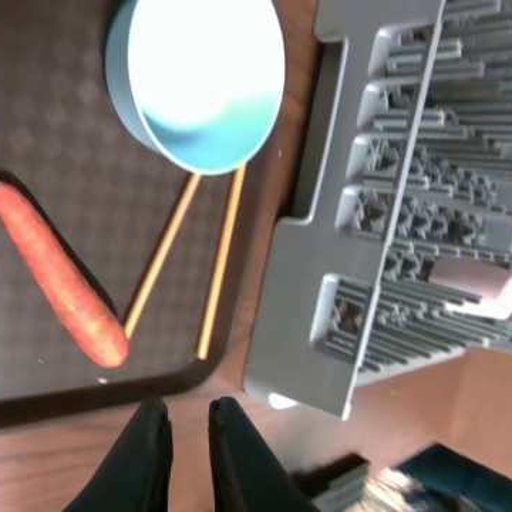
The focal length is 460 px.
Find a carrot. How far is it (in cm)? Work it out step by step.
Pixel: (90, 320)
Opposite edges: (39, 285), (71, 262)
Size in the image = sqrt((71 - 39)^2 + (285 - 262)^2) = 39 px
Physical size ≈ 2.2 cm
Depth = focal length * physical size / size in the image = 460 * 2.2 / 39 = 25.9 cm
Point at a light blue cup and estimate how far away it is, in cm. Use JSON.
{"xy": [194, 59], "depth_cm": 30.2}
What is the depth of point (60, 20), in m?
0.25
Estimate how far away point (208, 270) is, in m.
0.36
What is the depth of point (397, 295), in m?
0.43
